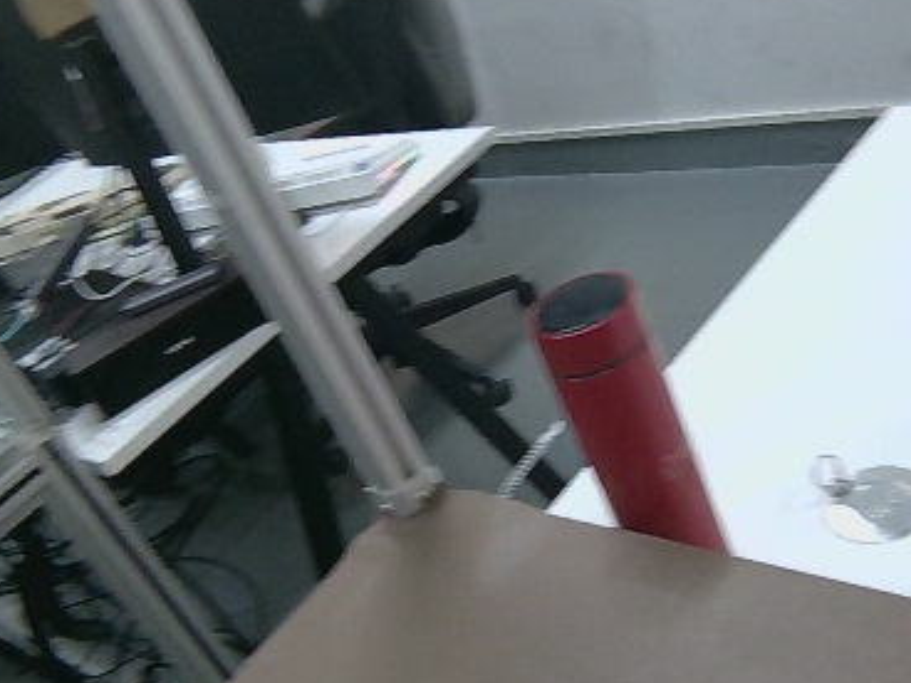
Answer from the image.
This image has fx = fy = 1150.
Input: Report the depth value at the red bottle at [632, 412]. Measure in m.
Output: 0.617 m
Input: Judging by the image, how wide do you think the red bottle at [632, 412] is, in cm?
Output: 5.7 cm
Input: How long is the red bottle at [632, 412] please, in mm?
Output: 159 mm
